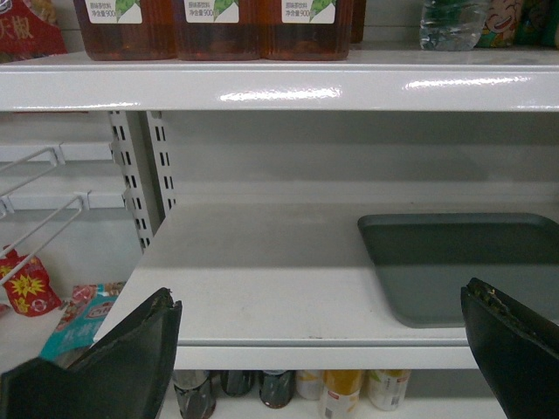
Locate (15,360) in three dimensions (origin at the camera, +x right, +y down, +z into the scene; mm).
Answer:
(-485, 262, 630)

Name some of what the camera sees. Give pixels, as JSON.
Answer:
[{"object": "silver tray", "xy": [463, 267]}]

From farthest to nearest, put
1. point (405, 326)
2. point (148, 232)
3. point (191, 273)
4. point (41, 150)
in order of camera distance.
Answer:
point (148, 232) > point (41, 150) > point (191, 273) > point (405, 326)

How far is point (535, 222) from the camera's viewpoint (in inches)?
24.25

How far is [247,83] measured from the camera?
0.838 feet

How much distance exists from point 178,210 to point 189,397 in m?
0.320

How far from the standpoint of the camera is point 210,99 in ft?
0.847

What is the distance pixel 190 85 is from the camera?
0.837 feet

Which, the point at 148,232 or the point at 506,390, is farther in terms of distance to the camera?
the point at 148,232

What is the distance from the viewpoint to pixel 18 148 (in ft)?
1.943

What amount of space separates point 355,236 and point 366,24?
325mm

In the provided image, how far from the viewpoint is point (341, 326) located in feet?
1.366

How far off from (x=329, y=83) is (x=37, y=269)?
0.707 m

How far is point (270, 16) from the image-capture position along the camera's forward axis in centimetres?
25.1

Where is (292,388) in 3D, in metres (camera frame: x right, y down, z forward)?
(0.008, 0.303, 0.614)

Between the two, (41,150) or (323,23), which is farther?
(41,150)

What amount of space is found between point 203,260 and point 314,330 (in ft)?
0.686

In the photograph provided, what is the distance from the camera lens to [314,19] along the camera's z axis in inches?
9.79
